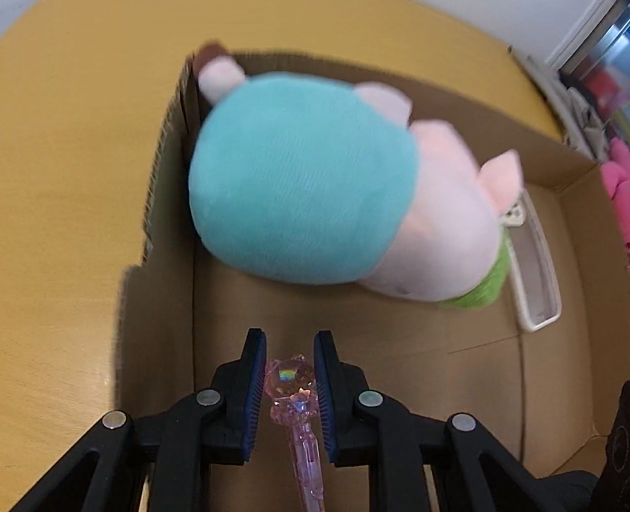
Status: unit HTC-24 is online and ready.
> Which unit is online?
HTC-24
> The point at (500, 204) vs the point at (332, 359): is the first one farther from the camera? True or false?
True.
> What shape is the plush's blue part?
It is rounded, like a plump oval.
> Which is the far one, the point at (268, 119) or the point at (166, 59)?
The point at (166, 59).
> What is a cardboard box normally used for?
It is normally used for storing or carrying things.
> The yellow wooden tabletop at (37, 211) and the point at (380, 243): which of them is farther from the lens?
The yellow wooden tabletop at (37, 211).
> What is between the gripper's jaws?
A translucent pink stick-like object with a rounded top is between the jaws.
